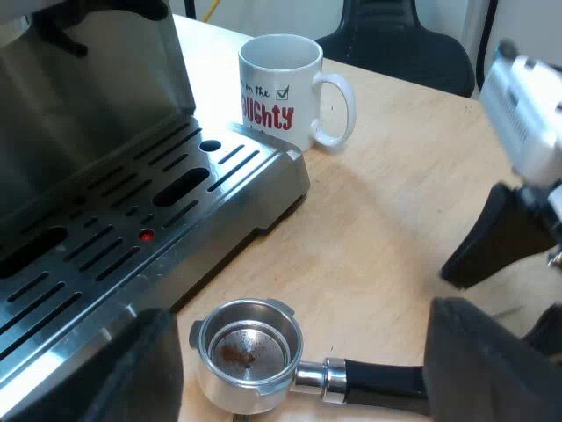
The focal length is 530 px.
Give the position of the black handle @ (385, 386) in the camera frame (x right, y up, z forward), in inches.
Answer:
(2.2, -3.7, 12.3)
What is the 3D position of the white mug relative to the camera, given as x, y, z in inches with axes x right, y up, z forward?
Answer:
(-0.2, 5.3, 19.0)
